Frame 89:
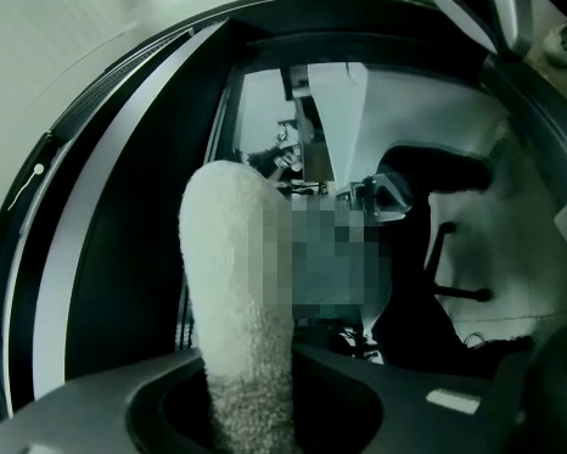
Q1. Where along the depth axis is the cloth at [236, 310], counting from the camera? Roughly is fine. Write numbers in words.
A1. six centimetres

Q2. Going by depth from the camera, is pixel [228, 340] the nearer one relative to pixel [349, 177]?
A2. yep

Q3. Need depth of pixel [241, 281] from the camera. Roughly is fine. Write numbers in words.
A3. seven centimetres

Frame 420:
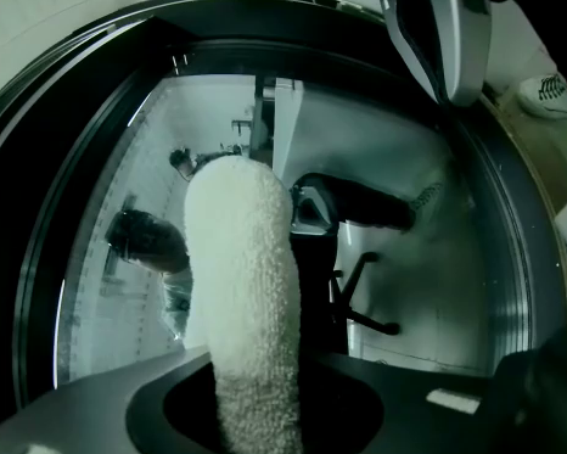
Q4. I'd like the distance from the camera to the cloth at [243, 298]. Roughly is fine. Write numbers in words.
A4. seven centimetres

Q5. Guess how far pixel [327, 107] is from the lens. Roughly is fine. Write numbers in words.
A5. forty-nine centimetres

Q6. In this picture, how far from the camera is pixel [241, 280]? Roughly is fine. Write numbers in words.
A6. seven centimetres

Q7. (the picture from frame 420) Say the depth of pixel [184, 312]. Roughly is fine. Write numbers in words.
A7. forty-four centimetres

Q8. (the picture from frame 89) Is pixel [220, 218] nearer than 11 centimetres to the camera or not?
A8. yep

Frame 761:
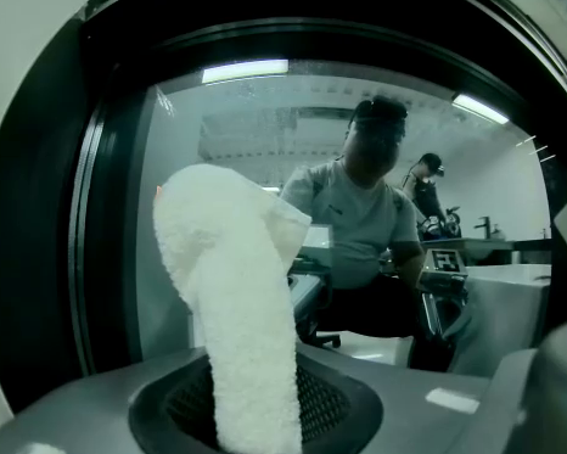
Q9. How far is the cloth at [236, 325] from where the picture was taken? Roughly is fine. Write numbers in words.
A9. six centimetres

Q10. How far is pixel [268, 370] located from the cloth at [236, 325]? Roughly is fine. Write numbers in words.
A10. two centimetres

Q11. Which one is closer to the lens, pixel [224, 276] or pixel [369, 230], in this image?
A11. pixel [224, 276]

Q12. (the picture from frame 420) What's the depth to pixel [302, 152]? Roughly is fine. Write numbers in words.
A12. sixty-four centimetres

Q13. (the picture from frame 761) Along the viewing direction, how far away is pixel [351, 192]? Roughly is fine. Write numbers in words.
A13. fifty-four centimetres

